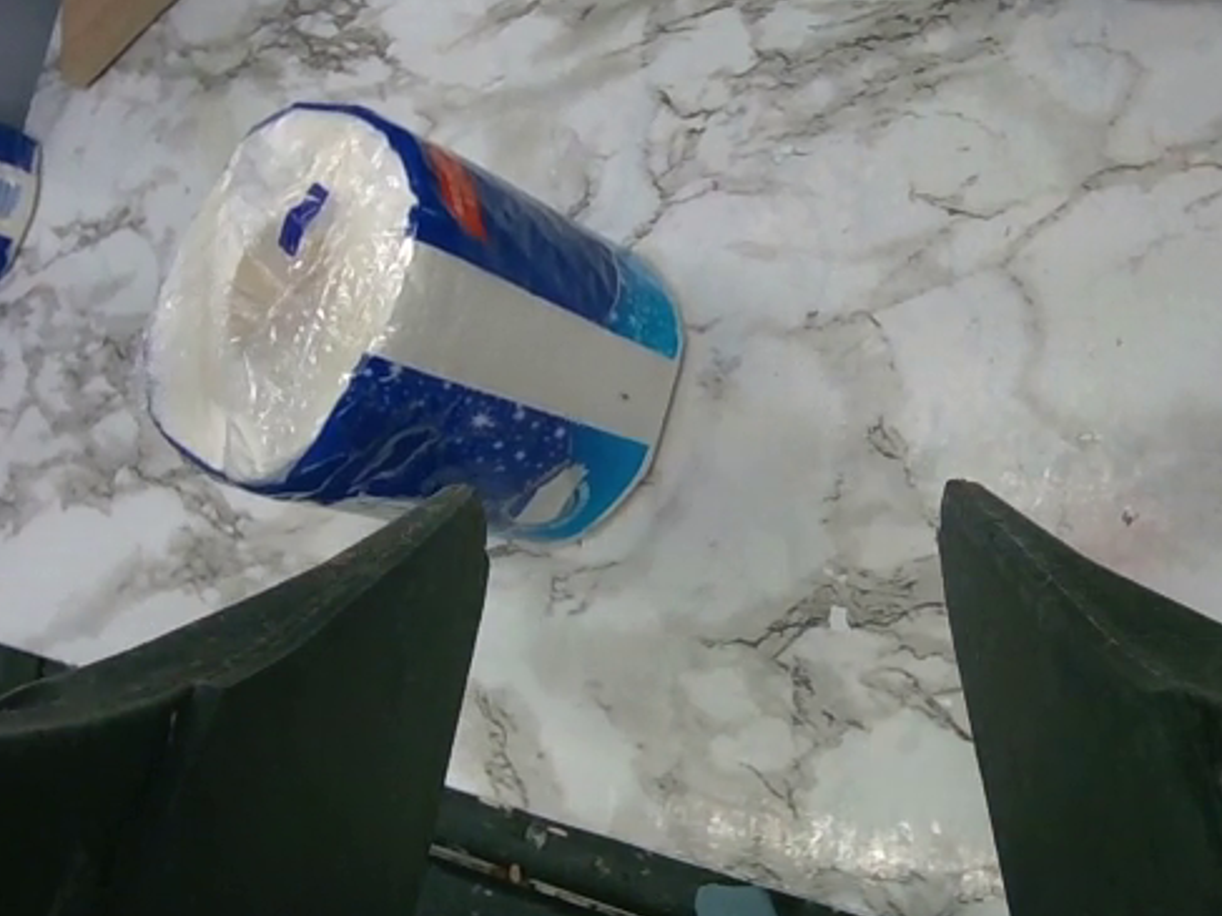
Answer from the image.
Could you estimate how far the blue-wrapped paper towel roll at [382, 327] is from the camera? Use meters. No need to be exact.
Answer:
0.22 m
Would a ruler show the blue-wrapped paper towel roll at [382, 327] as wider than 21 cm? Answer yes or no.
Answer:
no
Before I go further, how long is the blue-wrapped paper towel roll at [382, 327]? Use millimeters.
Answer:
147 mm
